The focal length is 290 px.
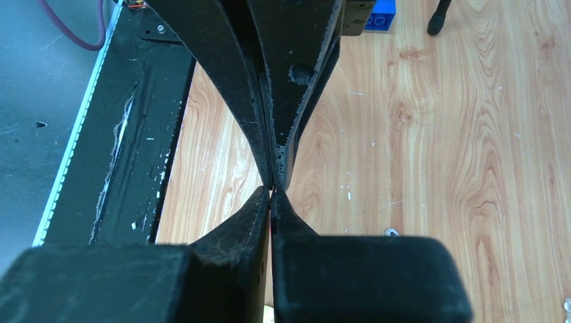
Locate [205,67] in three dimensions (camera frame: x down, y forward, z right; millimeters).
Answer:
(-30, 94, -25)

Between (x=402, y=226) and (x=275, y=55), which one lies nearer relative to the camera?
(x=275, y=55)

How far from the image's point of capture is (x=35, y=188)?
0.34 m

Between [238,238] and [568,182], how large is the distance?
1.379 feet

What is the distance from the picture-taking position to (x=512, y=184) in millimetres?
330

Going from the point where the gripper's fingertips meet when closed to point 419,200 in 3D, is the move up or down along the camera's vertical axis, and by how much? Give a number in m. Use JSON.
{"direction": "down", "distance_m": 0.029}

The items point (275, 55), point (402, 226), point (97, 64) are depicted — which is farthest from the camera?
point (97, 64)

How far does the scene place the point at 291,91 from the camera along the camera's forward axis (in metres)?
0.10

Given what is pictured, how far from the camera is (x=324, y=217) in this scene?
0.32 metres

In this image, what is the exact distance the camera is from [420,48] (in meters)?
0.38

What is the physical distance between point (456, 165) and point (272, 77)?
12.74 inches

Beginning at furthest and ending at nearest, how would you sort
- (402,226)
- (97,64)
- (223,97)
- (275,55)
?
1. (97,64)
2. (402,226)
3. (223,97)
4. (275,55)

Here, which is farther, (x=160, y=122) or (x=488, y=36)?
(x=488, y=36)

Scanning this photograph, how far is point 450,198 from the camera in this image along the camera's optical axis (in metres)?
0.33

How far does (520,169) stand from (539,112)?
8.3 cm

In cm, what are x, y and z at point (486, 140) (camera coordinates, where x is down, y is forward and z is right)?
(-2.4, 34.5, 24.6)

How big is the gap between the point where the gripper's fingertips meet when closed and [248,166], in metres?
0.20

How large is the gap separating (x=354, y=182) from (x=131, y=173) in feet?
0.86

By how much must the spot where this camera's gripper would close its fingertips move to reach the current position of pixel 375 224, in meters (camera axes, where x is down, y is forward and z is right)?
(0.054, 0.171, 0.109)

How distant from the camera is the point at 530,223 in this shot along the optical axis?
1.041 ft

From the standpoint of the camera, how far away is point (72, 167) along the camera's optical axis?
0.34 m

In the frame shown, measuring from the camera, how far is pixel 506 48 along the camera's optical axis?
38.1 cm

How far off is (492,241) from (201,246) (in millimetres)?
352

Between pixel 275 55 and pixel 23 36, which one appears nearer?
pixel 275 55

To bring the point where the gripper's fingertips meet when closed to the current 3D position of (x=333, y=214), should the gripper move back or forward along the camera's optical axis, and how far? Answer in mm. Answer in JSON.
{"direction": "forward", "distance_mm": 176}

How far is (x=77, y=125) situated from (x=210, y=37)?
367 mm

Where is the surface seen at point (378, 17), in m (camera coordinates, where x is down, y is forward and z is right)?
(-0.185, 0.372, 0.125)
